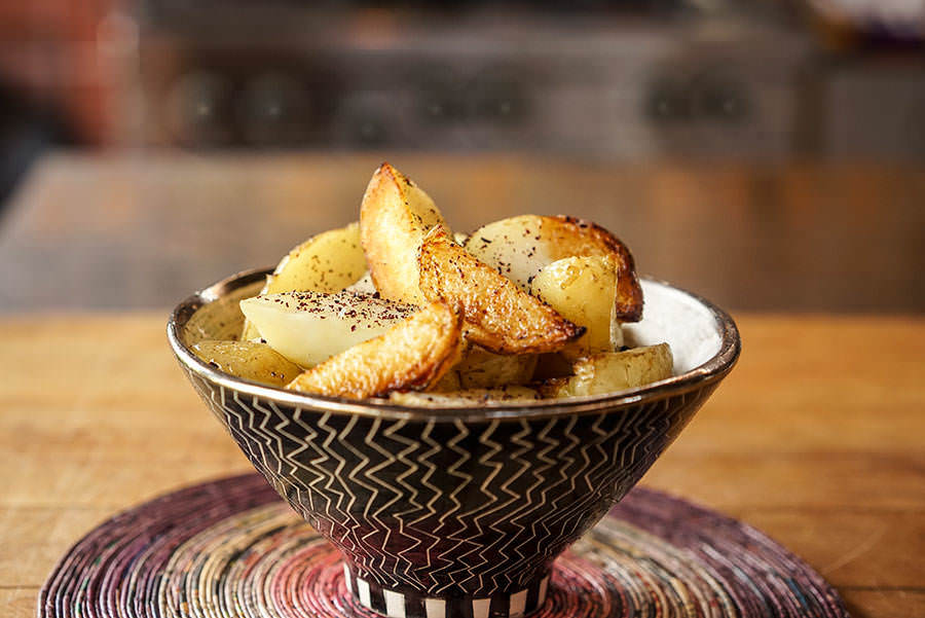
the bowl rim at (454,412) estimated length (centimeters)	16
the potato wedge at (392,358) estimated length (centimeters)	6
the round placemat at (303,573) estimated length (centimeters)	29
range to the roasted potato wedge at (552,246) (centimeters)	60
